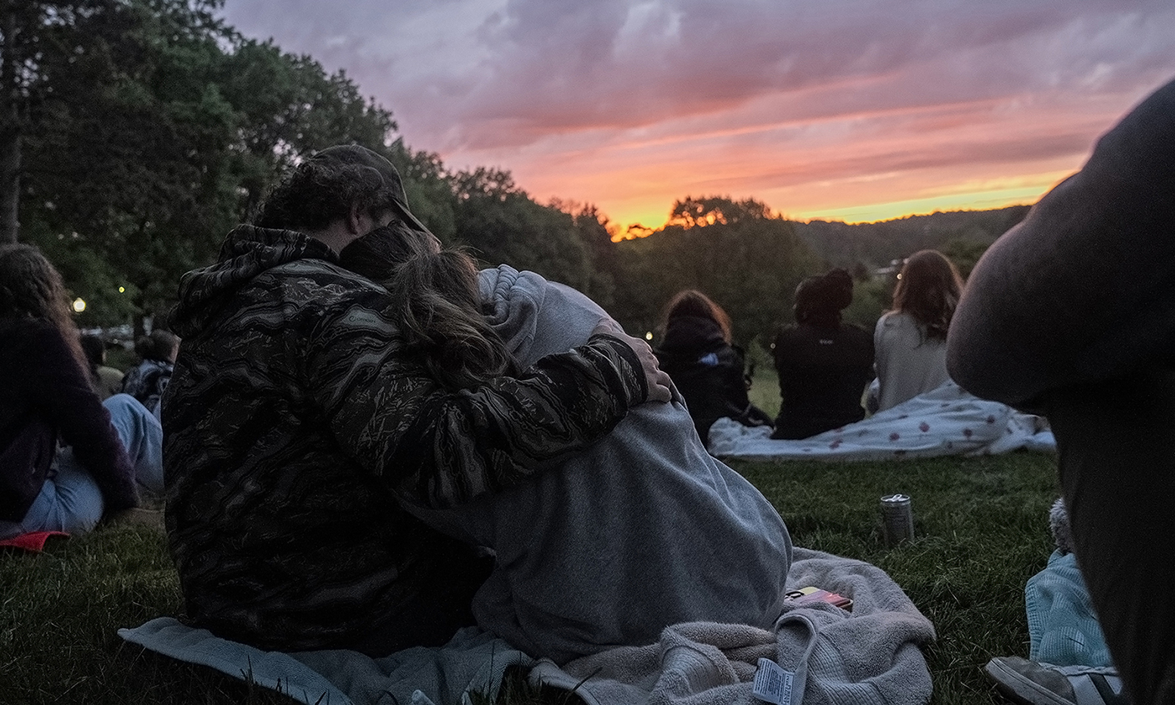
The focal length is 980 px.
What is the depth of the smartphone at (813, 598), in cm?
266.8
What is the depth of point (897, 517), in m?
3.94
